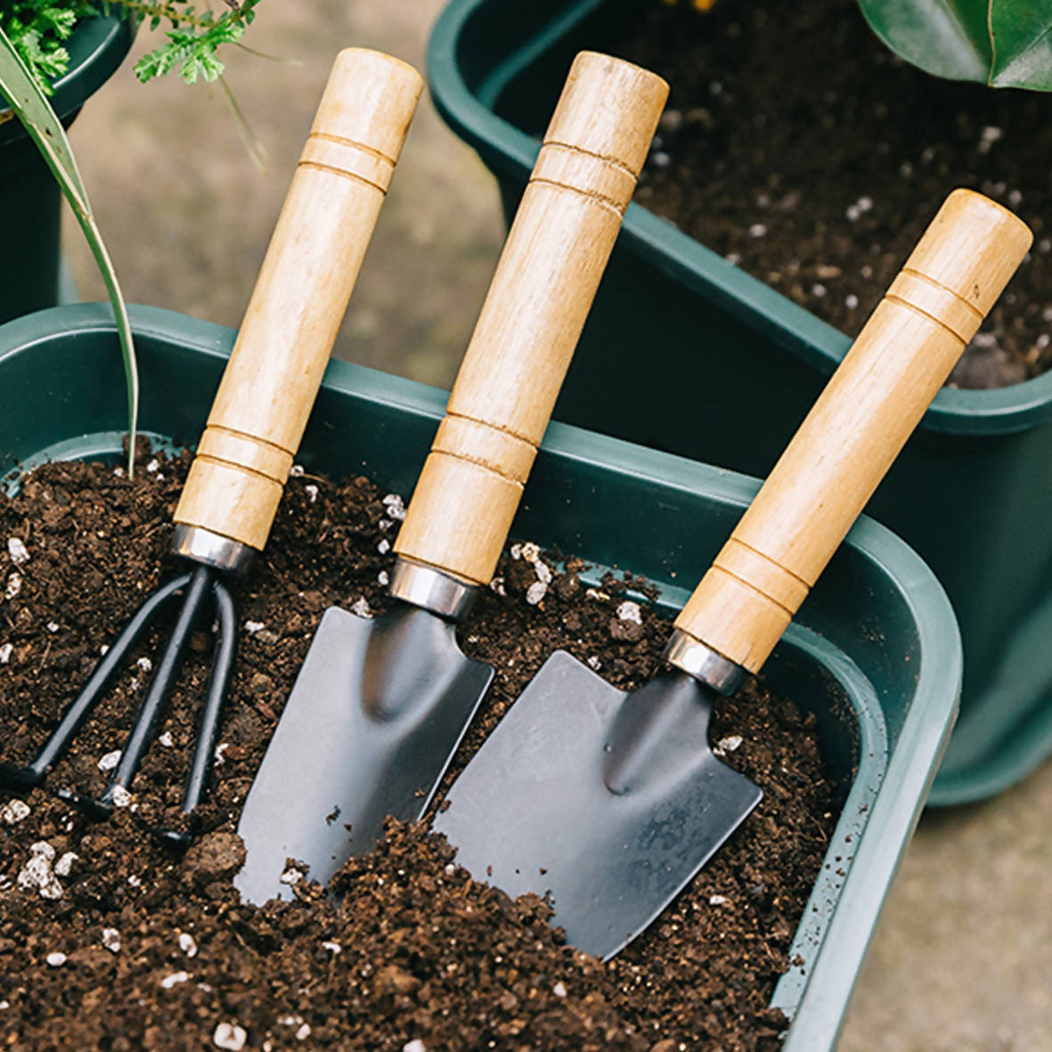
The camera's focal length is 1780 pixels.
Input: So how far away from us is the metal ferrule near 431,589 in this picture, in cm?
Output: 38.0 centimeters, roughly.
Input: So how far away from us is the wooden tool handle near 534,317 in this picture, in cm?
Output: 37.8 centimeters, roughly.
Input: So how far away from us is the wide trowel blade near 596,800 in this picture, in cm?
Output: 37.5 centimeters, roughly.
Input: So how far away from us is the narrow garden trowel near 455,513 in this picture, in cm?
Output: 37.7 centimeters, roughly.
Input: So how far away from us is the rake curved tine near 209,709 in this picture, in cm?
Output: 37.4 centimeters, roughly.
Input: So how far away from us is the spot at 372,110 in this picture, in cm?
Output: 38.0 centimeters, roughly.
